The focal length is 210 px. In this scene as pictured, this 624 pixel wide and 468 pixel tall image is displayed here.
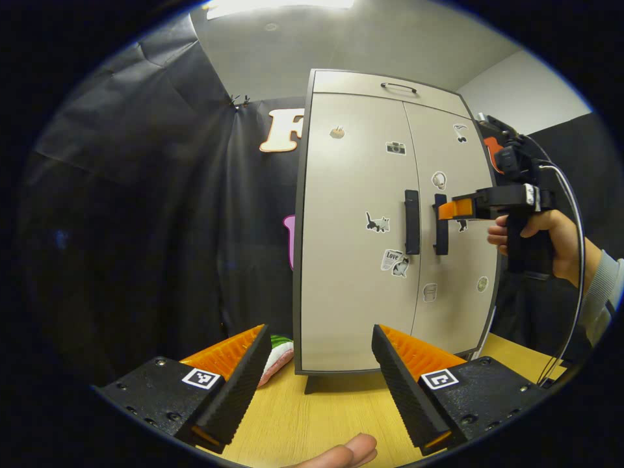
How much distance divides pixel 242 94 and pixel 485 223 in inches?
51.99

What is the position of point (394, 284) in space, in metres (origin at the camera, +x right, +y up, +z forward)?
(0.170, -0.118, 0.392)

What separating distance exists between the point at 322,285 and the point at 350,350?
0.19 metres

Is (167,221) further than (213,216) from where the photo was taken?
No

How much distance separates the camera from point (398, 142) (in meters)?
0.41

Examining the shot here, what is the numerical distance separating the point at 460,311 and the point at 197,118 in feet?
3.62

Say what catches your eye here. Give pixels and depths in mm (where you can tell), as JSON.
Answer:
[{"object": "pale double-door shoe cabinet", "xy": [356, 312], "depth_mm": 394}, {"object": "small handle", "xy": [399, 86], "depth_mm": 430}, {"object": "light wooden table", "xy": [330, 416]}]

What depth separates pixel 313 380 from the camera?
505 mm

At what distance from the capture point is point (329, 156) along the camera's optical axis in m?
0.42

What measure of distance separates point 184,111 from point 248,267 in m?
0.75

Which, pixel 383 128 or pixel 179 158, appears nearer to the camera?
pixel 383 128

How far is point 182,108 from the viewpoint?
0.49 metres

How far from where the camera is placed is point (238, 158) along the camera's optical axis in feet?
2.80

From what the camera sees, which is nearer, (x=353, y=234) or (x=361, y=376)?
(x=353, y=234)

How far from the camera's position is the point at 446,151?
40.5 centimetres

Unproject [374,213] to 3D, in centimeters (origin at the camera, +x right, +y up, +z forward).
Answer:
(12.6, 4.7, 40.4)

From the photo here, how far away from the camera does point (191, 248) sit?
2.238 feet

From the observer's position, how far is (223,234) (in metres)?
0.83
